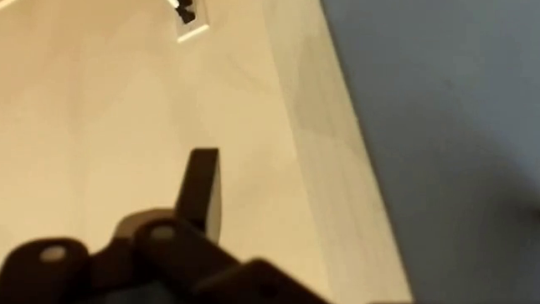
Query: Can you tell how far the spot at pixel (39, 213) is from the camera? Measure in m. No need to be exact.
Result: 1.20m
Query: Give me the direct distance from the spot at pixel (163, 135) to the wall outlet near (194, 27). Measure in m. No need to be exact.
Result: 0.22m
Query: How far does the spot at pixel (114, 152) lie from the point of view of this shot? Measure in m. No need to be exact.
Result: 1.17m
